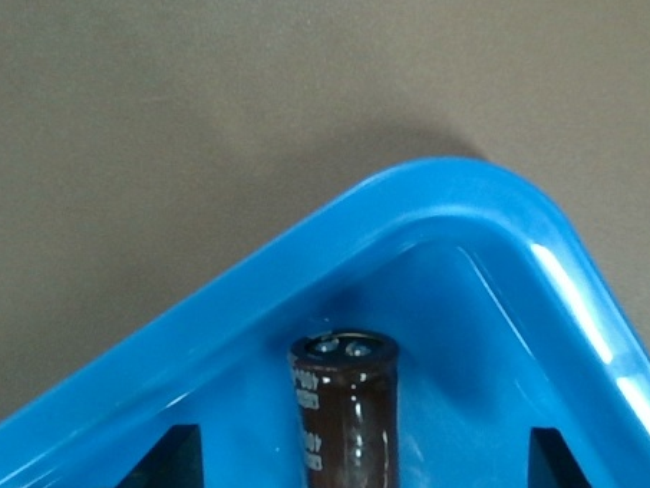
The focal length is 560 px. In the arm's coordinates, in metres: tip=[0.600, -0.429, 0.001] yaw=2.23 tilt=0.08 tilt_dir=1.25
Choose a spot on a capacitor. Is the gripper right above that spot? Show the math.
Capacitor: at (346, 449)
Spot straight below the gripper: (365, 457)
Offset right in the picture ≈ -0.004 m
Offset up in the picture ≈ 0.014 m
Picture right, in the arm's axes = (cos(yaw), sin(yaw)) = (cos(2.23), sin(2.23)) = (-0.612, 0.790)
Picture up, in the arm's axes = (-sin(yaw), cos(yaw)) = (-0.790, -0.612)
Move = offset right · picture right + offset up · picture up = -0.004 · (-0.612, 0.790) + 0.014 · (-0.790, -0.612) = (-0.009, -0.012) m
Target = tip + move = (0.600, -0.429) + (-0.009, -0.012) = (0.591, -0.441) m
Length of the move = √((-0.009)² + (-0.012)²) = 0.015 m
Lined up (within 0.02 m)? 0.015 < 0.02, so yes
